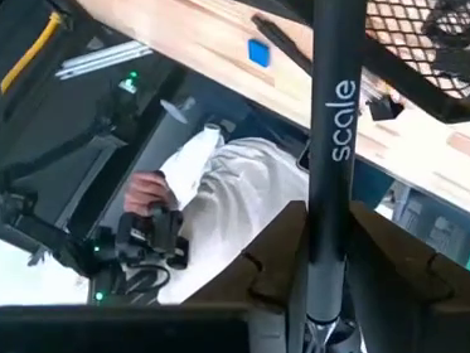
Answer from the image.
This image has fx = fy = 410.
measured fingertip distance to the blue block near [257, 48] = 307 mm.
